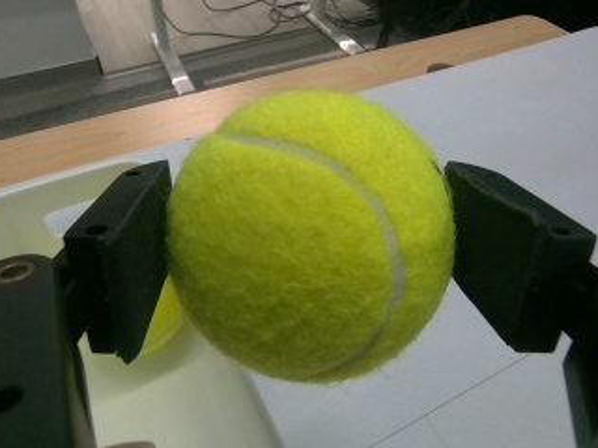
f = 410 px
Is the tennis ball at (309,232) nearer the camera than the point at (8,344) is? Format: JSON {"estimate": false}
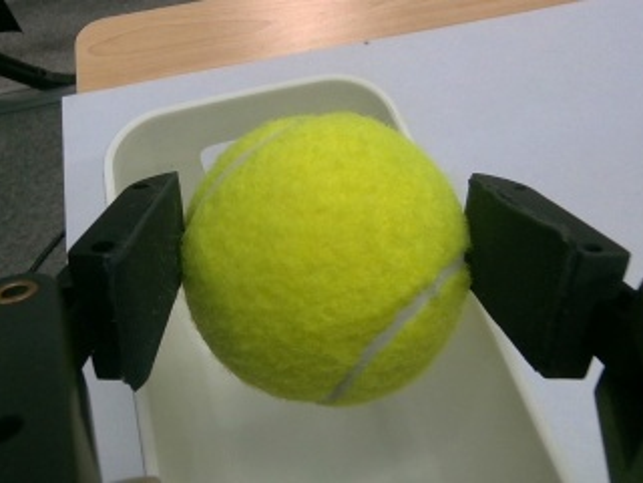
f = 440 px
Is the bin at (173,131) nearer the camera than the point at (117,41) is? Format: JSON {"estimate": true}
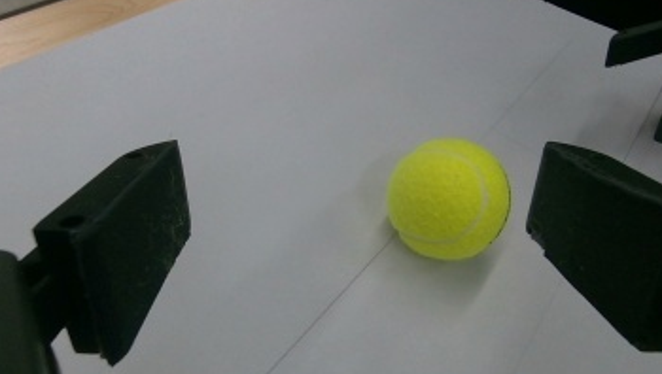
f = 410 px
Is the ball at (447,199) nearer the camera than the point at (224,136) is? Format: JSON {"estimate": true}
